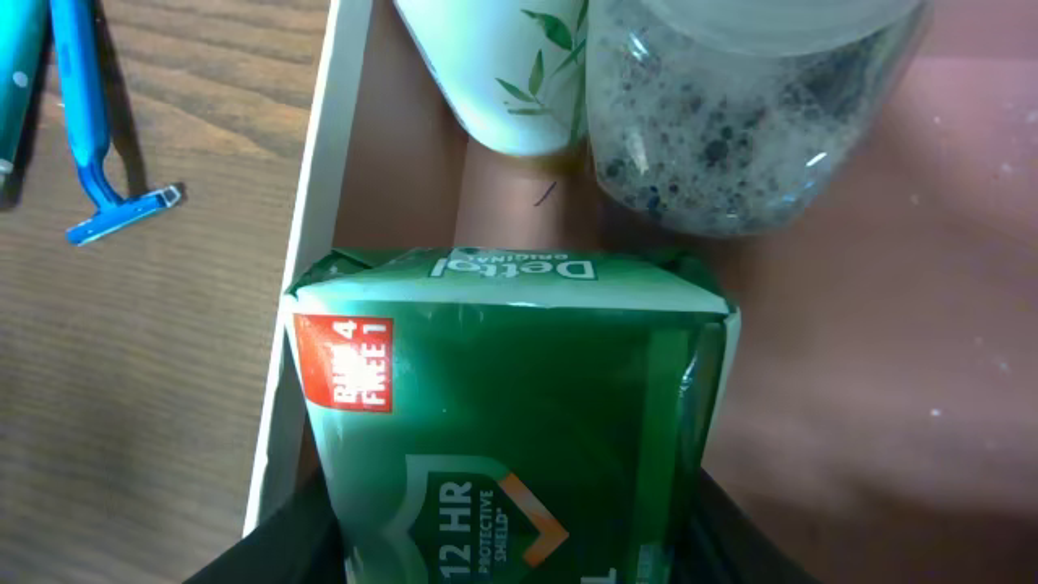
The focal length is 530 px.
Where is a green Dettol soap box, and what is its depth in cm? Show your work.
Location: (513, 372)
Edges: (310, 416), (712, 416)
Apparent size = 712 - 310 = 402 px
Actual size ≈ 4.9 cm
Depth = focal length × actual size / apparent size = 530 × 4.9 / 402 = 6.5 cm
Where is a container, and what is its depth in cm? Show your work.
Location: (733, 103)
Edges: (589, 118), (873, 118)
Apparent size = 873 - 589 = 284 px
Actual size ≈ 3.9 cm
Depth = focal length × actual size / apparent size = 530 × 3.9 / 284 = 7.3 cm
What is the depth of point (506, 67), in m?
0.099
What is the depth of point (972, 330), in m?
0.153
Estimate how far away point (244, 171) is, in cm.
20.0
